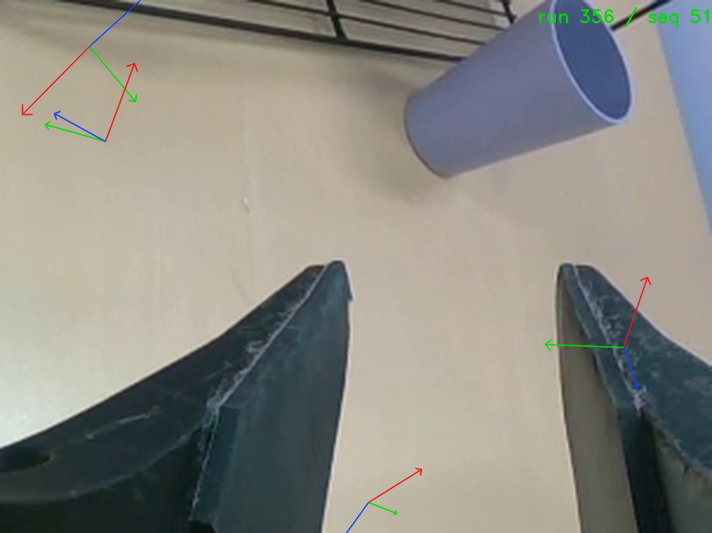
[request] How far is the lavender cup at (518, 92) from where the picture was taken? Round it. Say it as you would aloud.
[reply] Fifty-four centimetres
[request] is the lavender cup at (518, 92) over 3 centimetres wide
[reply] Yep
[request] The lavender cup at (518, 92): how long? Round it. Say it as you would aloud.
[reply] Fourteen centimetres
